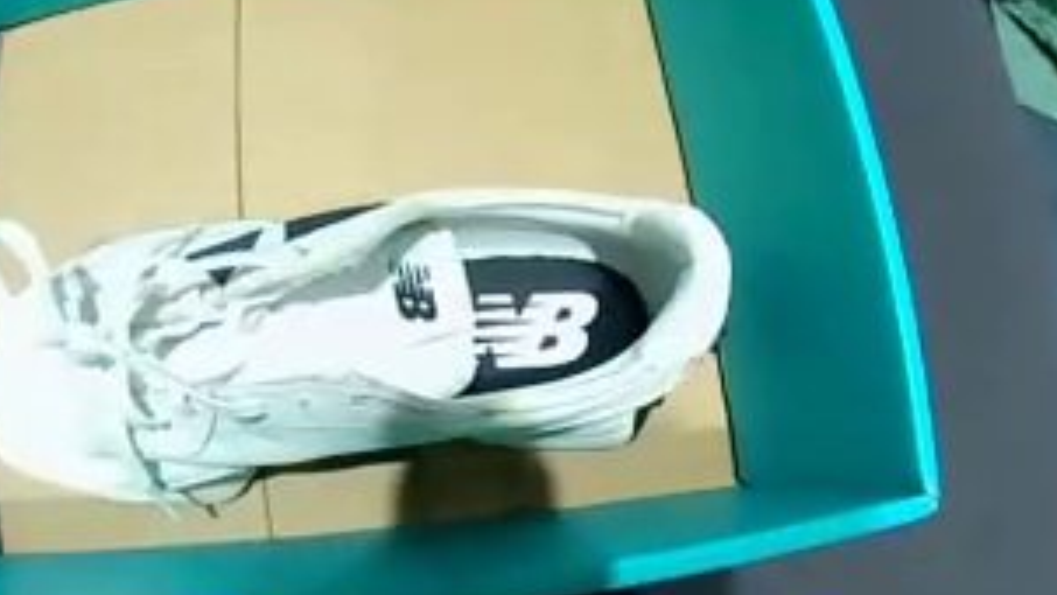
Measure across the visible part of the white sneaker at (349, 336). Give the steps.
True size ≈ 7.4 cm
Endpoints: (341, 216), (357, 454)
Size in the image = √((357 - 341)² + (454 - 216)²) = 239 px
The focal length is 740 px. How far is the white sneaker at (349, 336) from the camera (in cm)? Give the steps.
Depth = focal length · true size / size in the image = 740 · 7.4 / 239 = 22.9 cm
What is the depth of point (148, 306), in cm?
22.3
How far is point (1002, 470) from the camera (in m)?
0.370
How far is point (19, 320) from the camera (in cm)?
22.4
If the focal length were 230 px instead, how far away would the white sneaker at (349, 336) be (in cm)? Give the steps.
Depth = focal length · true size / size in the image = 230 · 7.4 / 239 = 7.1 cm
